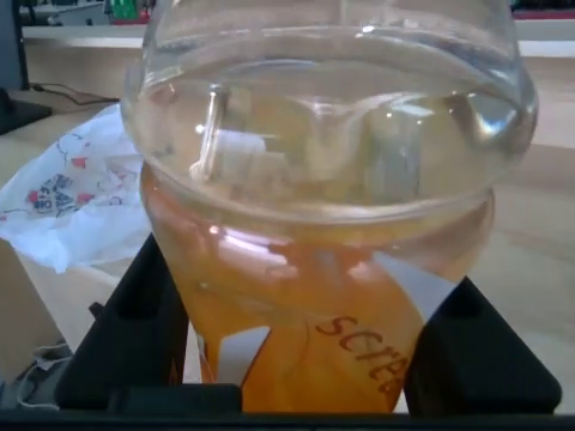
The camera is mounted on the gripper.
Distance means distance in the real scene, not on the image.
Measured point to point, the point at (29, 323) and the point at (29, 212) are 109.9 centimetres apart.
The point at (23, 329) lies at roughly 130.3 centimetres from the camera.
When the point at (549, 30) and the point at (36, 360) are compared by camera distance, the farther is the point at (36, 360).
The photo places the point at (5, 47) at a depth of 70.6 centimetres.
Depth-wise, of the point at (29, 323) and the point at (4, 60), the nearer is the point at (4, 60).
